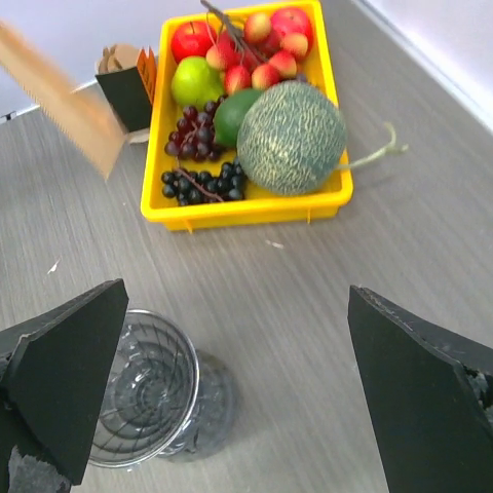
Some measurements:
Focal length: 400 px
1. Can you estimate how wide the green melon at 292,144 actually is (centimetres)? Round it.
11cm.
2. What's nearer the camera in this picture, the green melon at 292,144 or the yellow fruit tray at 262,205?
The green melon.
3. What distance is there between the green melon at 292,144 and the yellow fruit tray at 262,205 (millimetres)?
86mm.
